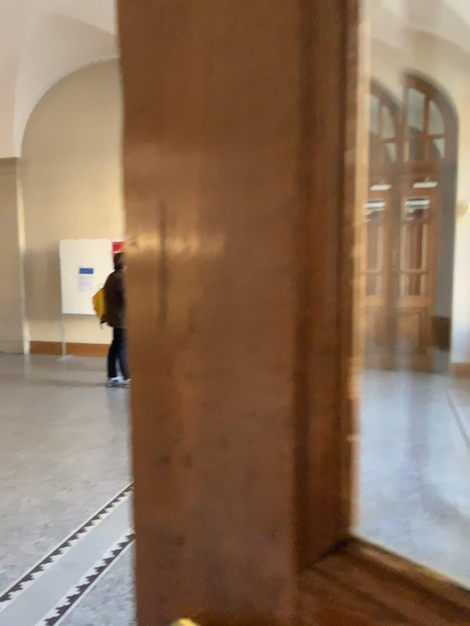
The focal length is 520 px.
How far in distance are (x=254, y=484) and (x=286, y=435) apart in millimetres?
33

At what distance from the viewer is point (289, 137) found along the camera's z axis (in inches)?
8.7

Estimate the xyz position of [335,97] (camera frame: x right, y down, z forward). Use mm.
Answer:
(43, -88, 219)

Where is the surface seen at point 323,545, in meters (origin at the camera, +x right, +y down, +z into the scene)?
(0.04, 0.11, 0.24)

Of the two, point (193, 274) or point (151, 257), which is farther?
point (151, 257)

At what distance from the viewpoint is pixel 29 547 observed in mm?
2902

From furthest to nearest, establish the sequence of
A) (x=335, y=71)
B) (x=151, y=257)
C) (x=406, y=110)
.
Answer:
(x=406, y=110)
(x=151, y=257)
(x=335, y=71)

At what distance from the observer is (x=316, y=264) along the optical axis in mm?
228

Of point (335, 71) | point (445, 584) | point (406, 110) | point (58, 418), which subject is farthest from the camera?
point (58, 418)

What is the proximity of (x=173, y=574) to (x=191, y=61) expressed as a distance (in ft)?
0.94

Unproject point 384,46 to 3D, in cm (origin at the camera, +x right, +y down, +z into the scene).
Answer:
(46, -79, 158)

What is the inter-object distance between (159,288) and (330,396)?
118mm

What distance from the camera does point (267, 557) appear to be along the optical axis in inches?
9.8

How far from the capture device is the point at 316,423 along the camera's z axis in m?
0.24

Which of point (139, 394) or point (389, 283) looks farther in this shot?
point (389, 283)

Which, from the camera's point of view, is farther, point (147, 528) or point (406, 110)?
point (406, 110)

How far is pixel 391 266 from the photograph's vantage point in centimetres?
169

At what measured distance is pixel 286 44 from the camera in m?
0.21

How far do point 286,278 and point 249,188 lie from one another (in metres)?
0.05

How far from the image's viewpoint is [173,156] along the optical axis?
277 millimetres

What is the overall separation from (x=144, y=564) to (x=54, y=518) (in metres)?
3.26

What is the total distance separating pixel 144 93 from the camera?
29 centimetres

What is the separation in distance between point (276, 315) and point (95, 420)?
4.93 metres
